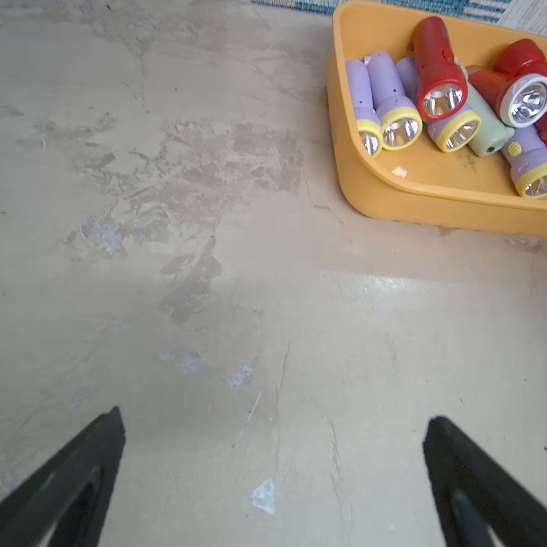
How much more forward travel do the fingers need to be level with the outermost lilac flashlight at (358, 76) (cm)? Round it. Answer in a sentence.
Projected onto the approach axis, the distance from the fingertips to the outermost lilac flashlight at (358, 76) comes to 34 cm.
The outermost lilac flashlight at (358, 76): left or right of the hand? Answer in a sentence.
For alignment with the outermost lilac flashlight at (358, 76), the direction of travel is right.
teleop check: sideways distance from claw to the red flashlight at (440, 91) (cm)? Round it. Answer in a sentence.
The side offset from the fingertips to the red flashlight at (440, 91) works out to 16 cm to the right.
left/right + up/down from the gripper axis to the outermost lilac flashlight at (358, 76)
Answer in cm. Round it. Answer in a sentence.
The in-plane displacement from the gripper axis to the outermost lilac flashlight at (358, 76) amounts to 9 cm to the right and 8 cm up.
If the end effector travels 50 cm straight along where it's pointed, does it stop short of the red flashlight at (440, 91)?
no
